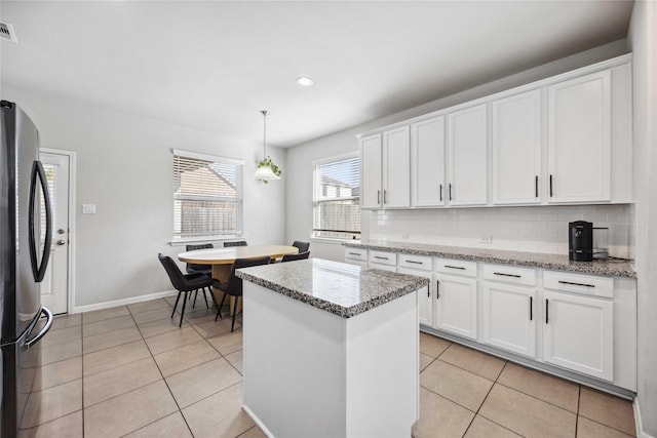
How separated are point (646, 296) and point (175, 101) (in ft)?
15.4

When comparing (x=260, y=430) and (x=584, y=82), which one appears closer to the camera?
(x=260, y=430)

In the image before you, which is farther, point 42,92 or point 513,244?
point 42,92

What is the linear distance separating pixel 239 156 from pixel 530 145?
446 centimetres

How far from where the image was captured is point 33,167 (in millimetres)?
1565

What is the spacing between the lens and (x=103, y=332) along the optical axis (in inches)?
122

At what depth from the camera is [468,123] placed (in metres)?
2.93

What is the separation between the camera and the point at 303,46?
249cm

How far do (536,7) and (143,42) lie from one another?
3.11m

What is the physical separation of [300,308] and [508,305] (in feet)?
6.50

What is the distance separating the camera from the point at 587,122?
7.41ft

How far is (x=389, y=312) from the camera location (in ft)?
4.48

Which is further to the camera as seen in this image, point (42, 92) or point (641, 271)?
point (42, 92)

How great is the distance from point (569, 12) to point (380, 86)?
5.42 feet

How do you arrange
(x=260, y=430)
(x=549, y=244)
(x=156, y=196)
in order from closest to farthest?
(x=260, y=430) → (x=549, y=244) → (x=156, y=196)

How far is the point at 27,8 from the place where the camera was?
6.75 feet

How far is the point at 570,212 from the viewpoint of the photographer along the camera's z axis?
2.57 metres

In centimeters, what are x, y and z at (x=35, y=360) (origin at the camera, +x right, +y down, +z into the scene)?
(-166, 80, 161)

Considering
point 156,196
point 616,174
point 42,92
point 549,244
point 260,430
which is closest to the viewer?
point 260,430

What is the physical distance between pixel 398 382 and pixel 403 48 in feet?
8.52

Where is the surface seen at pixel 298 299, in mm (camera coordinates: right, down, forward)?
(-142, 374, 1325)

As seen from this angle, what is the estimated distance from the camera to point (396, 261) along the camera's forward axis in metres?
3.22

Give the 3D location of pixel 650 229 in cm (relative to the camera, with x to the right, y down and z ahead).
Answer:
(175, 6, 154)
